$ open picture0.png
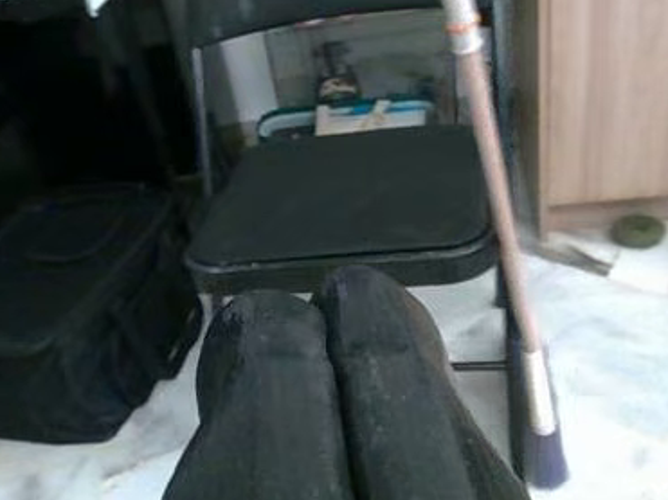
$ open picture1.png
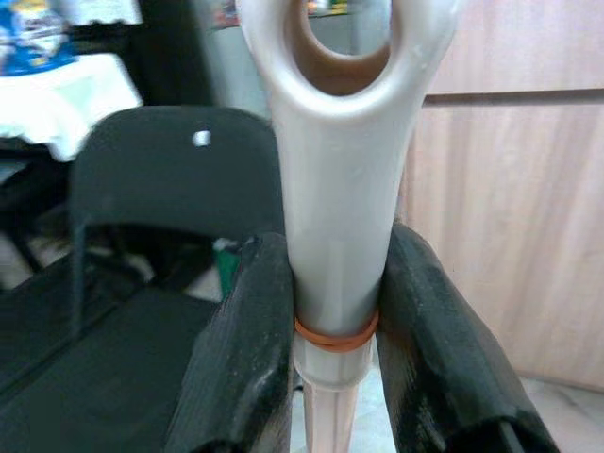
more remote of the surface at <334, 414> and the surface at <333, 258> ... the surface at <334, 414>
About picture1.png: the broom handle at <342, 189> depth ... 63 millimeters
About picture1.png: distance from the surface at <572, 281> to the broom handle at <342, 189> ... 789 millimeters
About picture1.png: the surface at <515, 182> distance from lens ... 623 millimeters
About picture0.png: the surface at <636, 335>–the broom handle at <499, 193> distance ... 600 millimeters
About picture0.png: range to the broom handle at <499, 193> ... 782 millimeters
